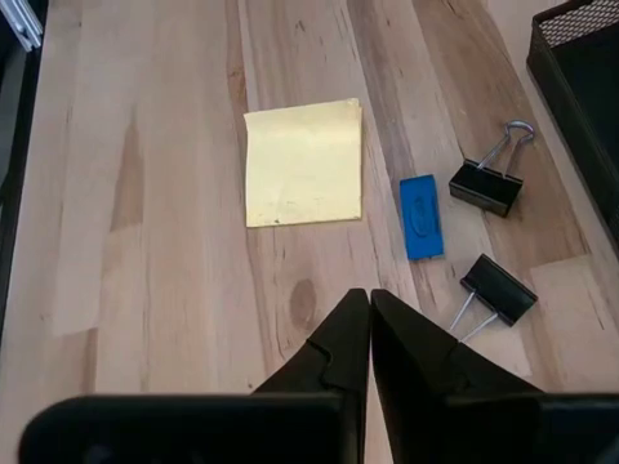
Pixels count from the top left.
[request] what's the real distance the blue block located at (422, 215) to the spot at (366, 157)
Tell me briefly.
[reply] Roughly 55 millimeters.
[request] I'd like the distance from the camera to the spot at (49, 161). Tell me briefly.
[reply] Estimated at 378 millimeters.
[request] What is the direct line distance between the spot at (53, 215) and the spot at (332, 263)? Tell me briefly.
[reply] That's roughly 250 millimeters.
[request] Depth of the blue block located at (422, 215) from the viewer? Tell me briefly.
[reply] Somewhere near 226 millimeters.
[request] what depth is the spot at (366, 157) at
Tell me briefly.
[reply] Estimated at 258 millimeters.
